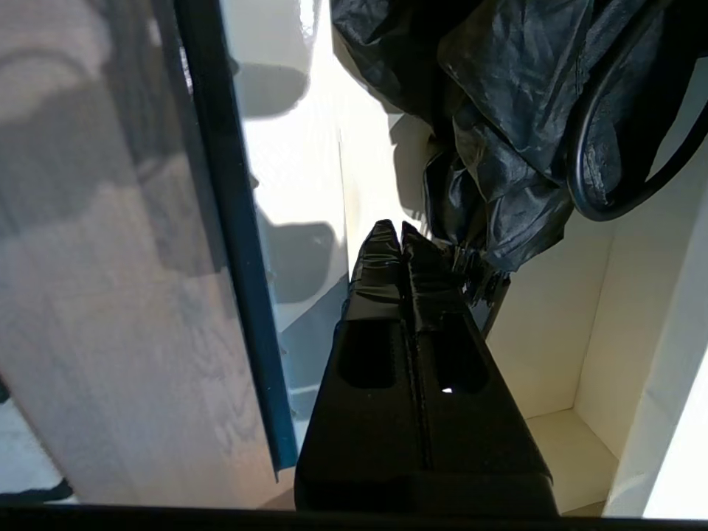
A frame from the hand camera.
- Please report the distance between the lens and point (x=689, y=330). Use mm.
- 176 mm.
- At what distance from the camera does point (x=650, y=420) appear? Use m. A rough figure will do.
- I'd estimate 0.20 m.
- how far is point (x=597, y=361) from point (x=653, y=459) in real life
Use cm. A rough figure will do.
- I'd say 16 cm.
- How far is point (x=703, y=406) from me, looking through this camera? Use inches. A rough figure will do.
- It's roughly 7 in from the lens.
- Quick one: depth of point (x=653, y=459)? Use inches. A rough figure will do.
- I'd estimate 8 in.
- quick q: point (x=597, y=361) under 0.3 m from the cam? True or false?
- false
